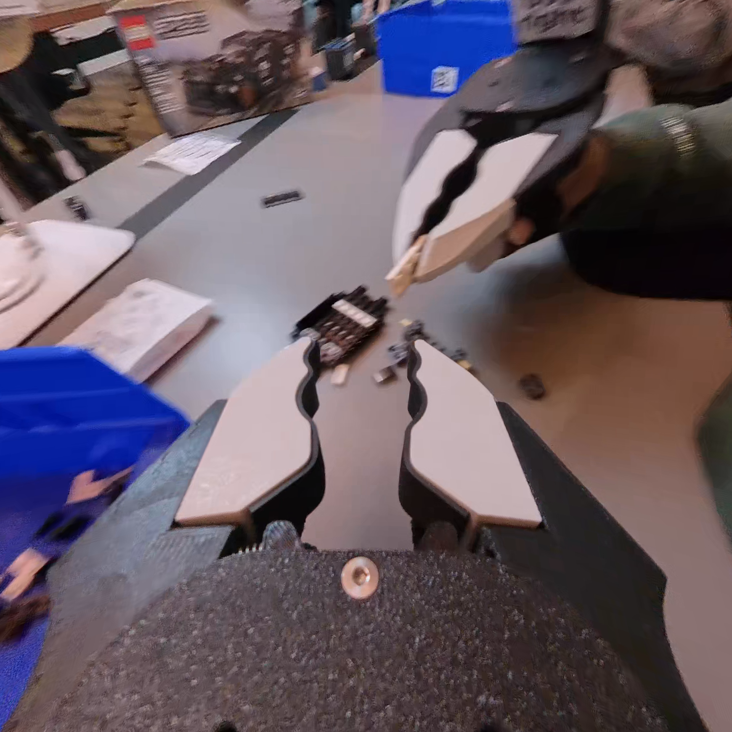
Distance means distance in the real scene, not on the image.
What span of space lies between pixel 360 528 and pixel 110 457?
0.156m

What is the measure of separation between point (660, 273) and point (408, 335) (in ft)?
0.704

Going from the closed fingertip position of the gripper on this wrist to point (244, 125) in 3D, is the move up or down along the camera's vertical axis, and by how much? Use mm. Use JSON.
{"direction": "up", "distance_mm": 397}

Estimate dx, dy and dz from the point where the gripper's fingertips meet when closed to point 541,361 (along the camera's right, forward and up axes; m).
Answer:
(0.133, 0.086, -0.006)

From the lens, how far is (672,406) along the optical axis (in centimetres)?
20.4

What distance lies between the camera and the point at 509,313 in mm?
258

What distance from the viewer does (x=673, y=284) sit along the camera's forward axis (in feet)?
0.821

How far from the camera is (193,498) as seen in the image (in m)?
0.064

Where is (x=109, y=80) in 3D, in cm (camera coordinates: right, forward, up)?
(-175.3, 210.3, 195.4)

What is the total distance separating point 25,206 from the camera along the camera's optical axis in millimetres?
1527

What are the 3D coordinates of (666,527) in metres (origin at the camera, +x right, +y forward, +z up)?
(0.163, 0.166, -0.087)

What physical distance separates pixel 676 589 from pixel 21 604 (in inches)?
12.91

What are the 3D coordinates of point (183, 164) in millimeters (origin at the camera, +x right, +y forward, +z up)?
(-260, 438, 286)

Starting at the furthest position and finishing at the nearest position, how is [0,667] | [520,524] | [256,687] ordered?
[0,667] > [520,524] > [256,687]

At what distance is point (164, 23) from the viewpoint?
0.407 metres

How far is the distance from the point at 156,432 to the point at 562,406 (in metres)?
0.245

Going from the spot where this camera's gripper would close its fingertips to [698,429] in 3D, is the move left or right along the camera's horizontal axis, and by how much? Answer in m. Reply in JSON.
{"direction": "right", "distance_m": 0.210}

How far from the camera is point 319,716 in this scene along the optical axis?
37mm

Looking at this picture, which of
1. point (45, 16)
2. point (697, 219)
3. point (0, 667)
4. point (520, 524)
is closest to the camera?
point (520, 524)

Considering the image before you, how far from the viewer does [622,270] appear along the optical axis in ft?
0.844

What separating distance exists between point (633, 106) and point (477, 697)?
0.776 meters

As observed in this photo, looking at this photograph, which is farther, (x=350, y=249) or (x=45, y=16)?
(x=45, y=16)

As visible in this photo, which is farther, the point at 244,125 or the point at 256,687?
the point at 244,125

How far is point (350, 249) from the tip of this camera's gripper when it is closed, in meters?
0.207

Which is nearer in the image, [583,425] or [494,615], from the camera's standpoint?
[494,615]

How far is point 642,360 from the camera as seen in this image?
8.87 inches
